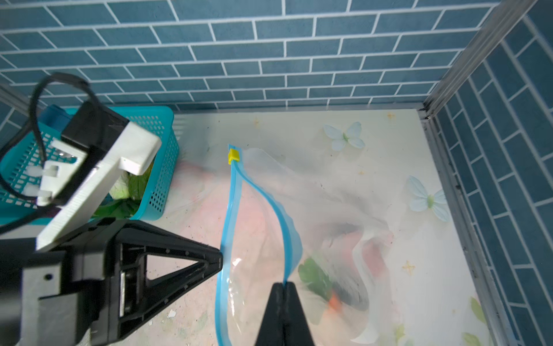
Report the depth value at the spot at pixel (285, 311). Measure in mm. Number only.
75

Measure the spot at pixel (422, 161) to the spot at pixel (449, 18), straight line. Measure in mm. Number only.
280

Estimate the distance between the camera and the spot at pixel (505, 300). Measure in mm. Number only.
396

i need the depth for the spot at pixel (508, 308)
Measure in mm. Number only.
390

